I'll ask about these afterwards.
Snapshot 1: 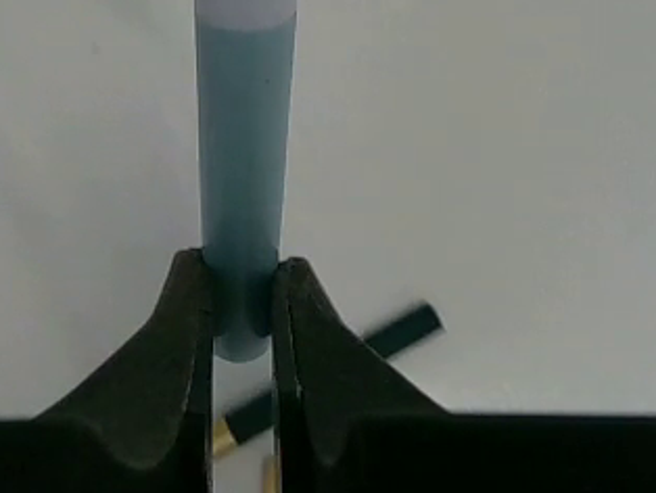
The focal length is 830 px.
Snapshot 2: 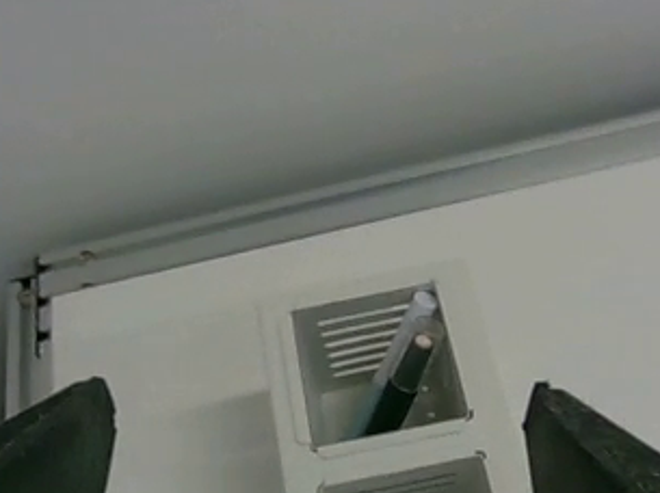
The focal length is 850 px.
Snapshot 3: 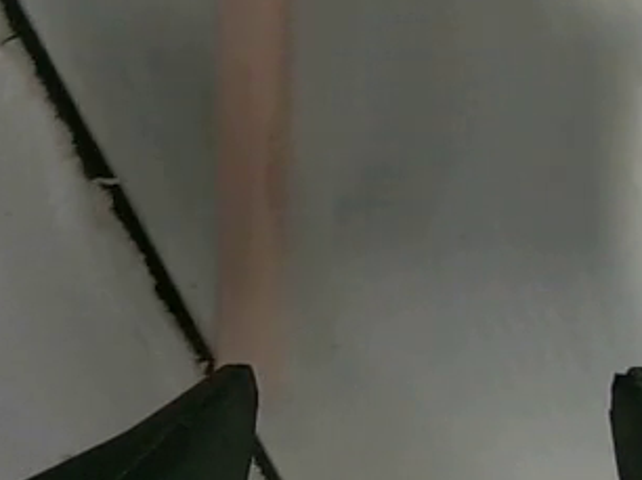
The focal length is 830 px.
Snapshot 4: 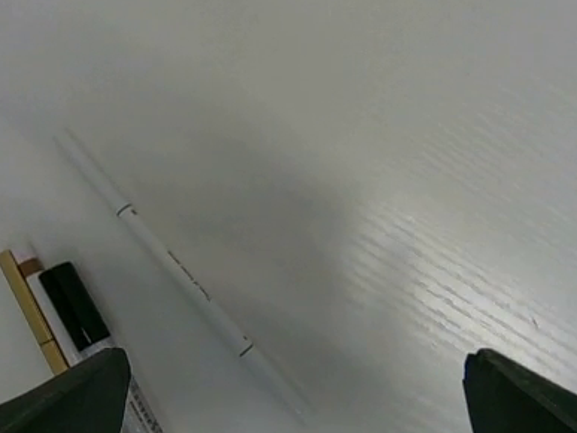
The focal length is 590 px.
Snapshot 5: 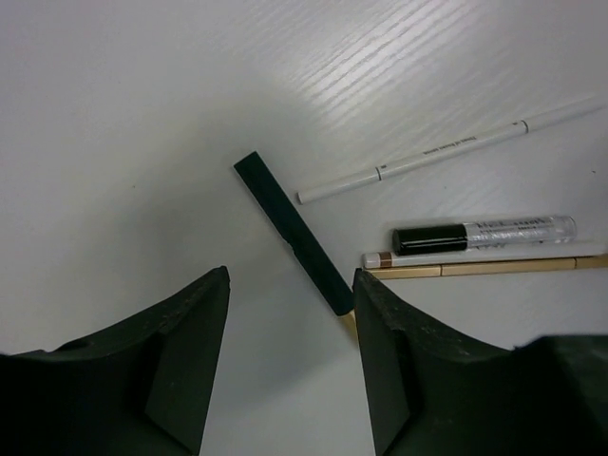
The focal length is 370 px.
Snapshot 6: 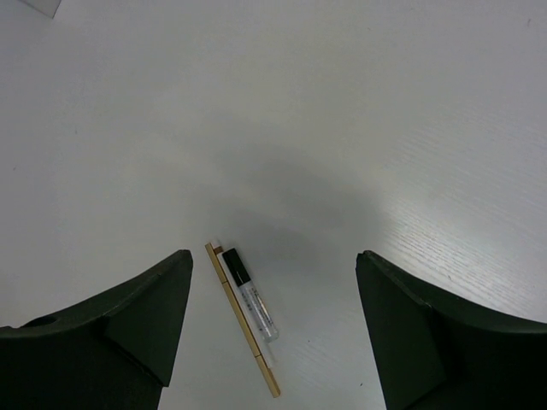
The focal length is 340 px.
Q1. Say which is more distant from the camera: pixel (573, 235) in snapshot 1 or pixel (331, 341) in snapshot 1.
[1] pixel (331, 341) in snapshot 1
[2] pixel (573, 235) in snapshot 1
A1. 2

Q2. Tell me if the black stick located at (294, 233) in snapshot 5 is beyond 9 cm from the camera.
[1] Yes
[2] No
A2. 1

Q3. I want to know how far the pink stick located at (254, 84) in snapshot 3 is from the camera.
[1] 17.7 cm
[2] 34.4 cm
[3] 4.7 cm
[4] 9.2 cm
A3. 1

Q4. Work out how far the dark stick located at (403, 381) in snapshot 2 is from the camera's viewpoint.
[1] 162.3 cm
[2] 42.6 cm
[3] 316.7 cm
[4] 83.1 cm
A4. 2

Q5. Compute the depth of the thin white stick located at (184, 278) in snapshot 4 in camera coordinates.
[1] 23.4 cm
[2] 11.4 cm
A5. 1

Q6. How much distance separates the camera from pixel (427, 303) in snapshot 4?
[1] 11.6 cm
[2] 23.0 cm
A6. 2

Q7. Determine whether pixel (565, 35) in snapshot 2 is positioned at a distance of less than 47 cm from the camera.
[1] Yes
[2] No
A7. 2

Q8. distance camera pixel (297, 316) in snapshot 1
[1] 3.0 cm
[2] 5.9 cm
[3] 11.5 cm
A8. 3

